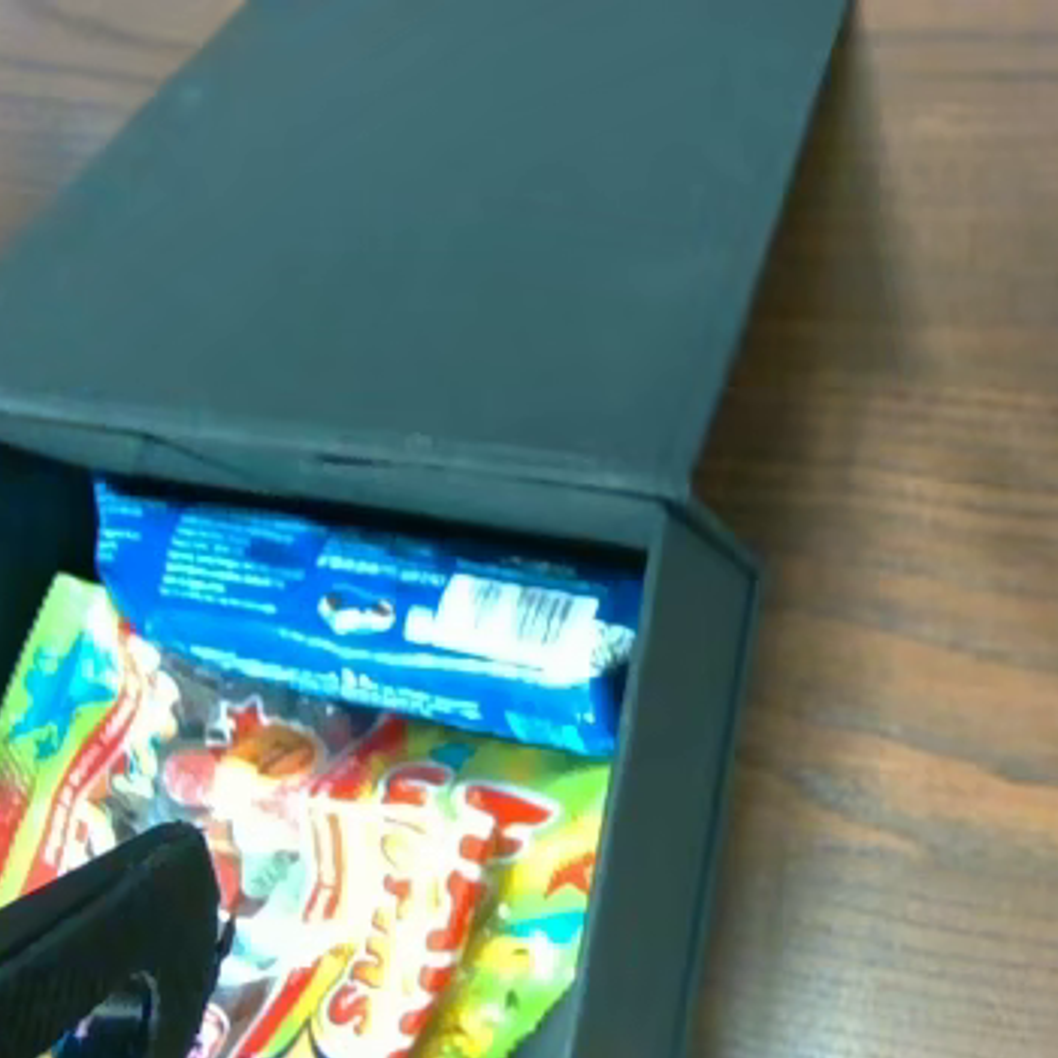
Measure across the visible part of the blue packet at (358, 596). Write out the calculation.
Physical size ≈ 4.0 cm
Edges: (339, 700), (370, 533)
Size in the image = sqrt((370 - 339)^2 + (700 - 533)^2) = 170 px
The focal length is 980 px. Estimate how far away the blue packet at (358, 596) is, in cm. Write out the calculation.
Distance from the camera = focal length * physical size / size in the image = 980 * 4.0 / 170 = 23.1 cm
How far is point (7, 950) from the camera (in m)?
0.072
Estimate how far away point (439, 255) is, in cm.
22.2
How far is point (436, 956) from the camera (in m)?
0.217
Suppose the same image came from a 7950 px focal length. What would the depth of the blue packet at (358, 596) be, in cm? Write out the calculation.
Distance from the camera = focal length * physical size / size in the image = 7950 * 4.0 / 170 = 187.1 cm
